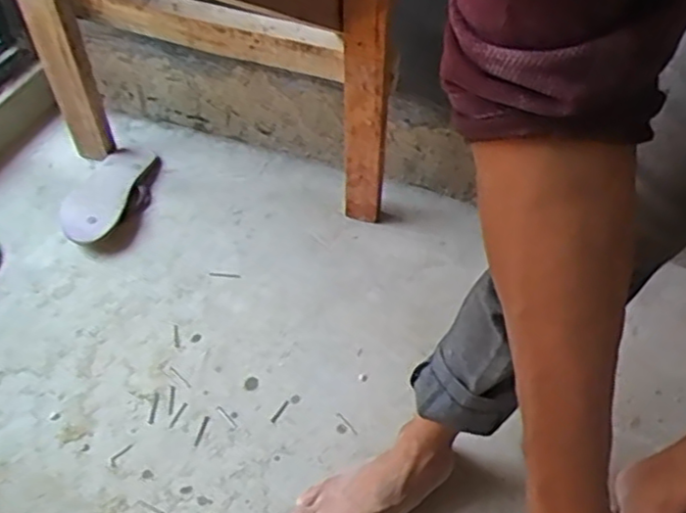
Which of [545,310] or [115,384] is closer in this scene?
[545,310]

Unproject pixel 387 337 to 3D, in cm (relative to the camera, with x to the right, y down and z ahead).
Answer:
(6.3, 11.3, 94.1)

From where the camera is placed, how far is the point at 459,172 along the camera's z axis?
1113mm

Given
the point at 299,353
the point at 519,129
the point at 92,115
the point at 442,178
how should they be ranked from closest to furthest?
the point at 519,129 < the point at 299,353 < the point at 92,115 < the point at 442,178

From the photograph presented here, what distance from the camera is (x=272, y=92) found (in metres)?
1.11

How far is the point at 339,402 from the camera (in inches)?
34.34

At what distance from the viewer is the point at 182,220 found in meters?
1.04

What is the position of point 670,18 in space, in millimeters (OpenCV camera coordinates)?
(141, -102, 288)

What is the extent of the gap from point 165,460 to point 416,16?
64.4 centimetres

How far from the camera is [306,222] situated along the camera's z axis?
107.1 cm

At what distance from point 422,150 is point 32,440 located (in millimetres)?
701

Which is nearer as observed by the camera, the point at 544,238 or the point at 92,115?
the point at 544,238

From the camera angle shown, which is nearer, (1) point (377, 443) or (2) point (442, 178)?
(1) point (377, 443)

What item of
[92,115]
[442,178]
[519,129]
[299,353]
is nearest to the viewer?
[519,129]

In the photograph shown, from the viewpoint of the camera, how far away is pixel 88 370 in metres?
0.87

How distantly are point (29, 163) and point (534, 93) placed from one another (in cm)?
93.0

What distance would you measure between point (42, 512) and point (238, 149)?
65.3 centimetres

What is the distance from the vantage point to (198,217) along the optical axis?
1058mm

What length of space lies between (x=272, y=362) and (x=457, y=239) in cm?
35.4

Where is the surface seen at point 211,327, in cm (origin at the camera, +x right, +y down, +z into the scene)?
(-18.2, 9.8, 92.5)

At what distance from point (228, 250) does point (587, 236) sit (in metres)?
0.75

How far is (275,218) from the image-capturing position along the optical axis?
1075 millimetres

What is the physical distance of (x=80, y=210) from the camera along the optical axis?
3.101 ft
